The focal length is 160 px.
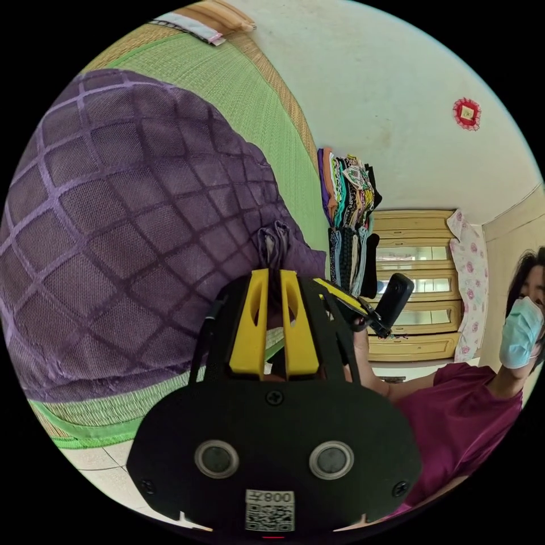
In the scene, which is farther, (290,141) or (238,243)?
(290,141)

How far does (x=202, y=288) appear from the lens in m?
0.172

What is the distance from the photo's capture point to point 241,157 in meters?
0.204

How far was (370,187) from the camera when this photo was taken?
935mm

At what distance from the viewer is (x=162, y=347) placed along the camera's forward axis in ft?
0.367

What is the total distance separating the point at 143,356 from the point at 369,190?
1.347 meters

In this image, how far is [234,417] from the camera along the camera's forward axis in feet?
0.134

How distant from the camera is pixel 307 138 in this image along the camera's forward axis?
798 mm

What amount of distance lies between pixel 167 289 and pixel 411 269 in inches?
108.11

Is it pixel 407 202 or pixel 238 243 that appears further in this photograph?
pixel 407 202

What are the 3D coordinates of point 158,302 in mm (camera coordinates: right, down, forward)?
(-105, 22, 120)

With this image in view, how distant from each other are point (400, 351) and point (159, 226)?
2.938 meters

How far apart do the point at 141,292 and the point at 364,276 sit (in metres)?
1.322

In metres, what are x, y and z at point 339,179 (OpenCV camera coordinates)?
(0.490, -0.750, 1.020)

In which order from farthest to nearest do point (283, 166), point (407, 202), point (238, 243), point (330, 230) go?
point (407, 202) → point (330, 230) → point (283, 166) → point (238, 243)

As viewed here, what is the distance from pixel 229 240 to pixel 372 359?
2813 mm

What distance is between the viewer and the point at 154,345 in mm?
106

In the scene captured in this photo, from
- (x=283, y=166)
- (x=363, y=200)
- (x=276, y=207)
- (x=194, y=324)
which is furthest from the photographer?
(x=363, y=200)

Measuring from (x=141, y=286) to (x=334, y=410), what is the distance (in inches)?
6.03

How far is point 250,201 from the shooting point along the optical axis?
24.3 centimetres

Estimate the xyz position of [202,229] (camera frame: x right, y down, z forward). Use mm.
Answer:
(-85, -57, 171)

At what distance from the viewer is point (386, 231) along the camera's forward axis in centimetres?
197.5
